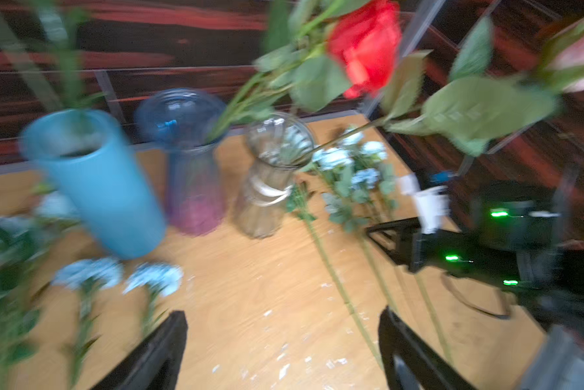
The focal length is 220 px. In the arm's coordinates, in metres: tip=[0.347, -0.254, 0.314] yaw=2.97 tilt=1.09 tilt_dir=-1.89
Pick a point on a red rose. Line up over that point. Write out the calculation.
Red rose: pixel (367, 43)
Going straight down, the gripper lands at: (223, 346)
Error right in the image ≈ 0.055 m
Error up in the image ≈ 0.167 m
Image right, in the arm's axes = (cos(yaw), sin(yaw)) = (cos(2.97), sin(2.97)) = (-0.985, 0.171)
Image up, in the arm's axes = (-sin(yaw), cos(yaw)) = (-0.171, -0.985)
Move = error right × image right + error up × image up = 0.055 × (-0.985, 0.171) + 0.167 × (-0.171, -0.985) = (-0.083, -0.155) m
New position = tip + move = (0.347, -0.254) + (-0.083, -0.155) = (0.264, -0.409) m
Length of the move = √((-0.083)² + (-0.155)²) = 0.176 m
Lined up before the move (within 0.02 m)? 0.176 ≥ 0.02, so no
